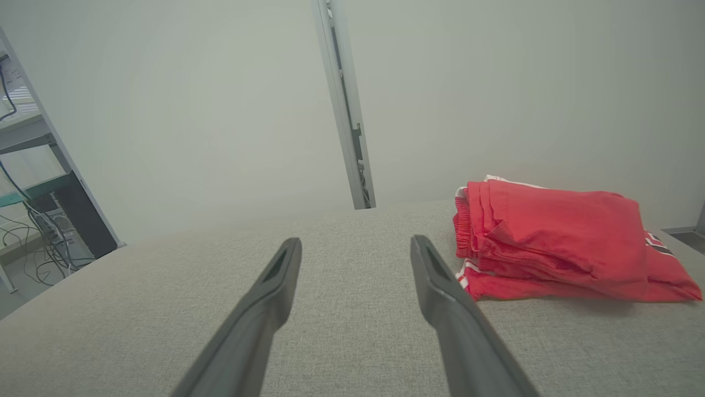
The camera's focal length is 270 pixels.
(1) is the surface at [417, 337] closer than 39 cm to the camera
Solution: yes
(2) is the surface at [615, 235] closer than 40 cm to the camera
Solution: yes
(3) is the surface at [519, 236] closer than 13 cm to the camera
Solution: no
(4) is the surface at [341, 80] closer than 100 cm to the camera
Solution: yes
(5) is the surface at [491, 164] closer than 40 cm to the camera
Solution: no
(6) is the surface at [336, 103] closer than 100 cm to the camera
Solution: yes
